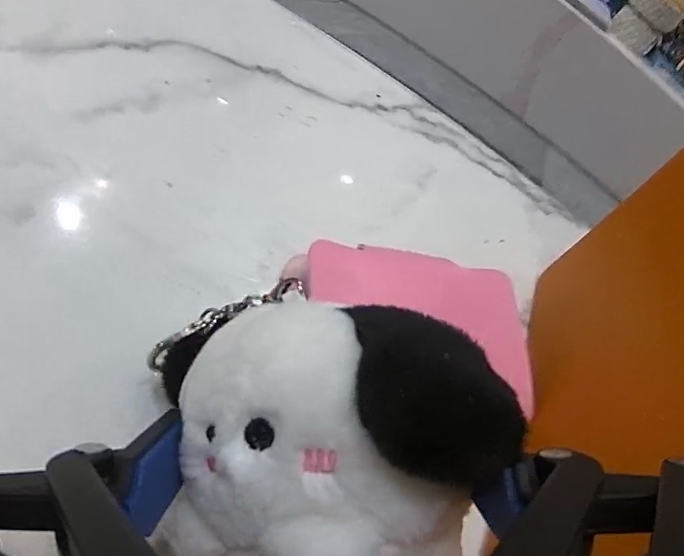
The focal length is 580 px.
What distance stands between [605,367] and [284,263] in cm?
13.8

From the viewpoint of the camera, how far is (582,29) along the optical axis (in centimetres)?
116.8

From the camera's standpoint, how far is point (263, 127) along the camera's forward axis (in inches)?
11.44

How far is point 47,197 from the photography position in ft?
0.695

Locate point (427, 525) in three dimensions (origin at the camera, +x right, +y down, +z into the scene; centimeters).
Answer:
(1.7, 4.8, 10.8)

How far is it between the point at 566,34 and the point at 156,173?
1.222 m

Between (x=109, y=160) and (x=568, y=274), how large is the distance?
227 mm

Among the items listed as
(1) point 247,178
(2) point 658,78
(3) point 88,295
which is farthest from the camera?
(2) point 658,78

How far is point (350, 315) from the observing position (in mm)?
123

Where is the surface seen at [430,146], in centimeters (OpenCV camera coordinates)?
(5.3, -7.9, 34.8)

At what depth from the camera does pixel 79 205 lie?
21.7 centimetres

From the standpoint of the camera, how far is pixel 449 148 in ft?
1.173

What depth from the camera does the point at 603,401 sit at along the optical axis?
0.202 m

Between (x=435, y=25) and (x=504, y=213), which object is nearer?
(x=504, y=213)

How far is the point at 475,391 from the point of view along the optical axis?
0.102 meters

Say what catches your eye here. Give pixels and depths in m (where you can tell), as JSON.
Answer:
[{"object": "pink pouch", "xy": [415, 297]}, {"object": "white plush dog", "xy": [337, 431], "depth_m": 0.107}, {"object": "orange container", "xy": [652, 305], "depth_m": 0.206}]

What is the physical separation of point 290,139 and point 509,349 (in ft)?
0.488

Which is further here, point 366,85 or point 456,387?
point 366,85
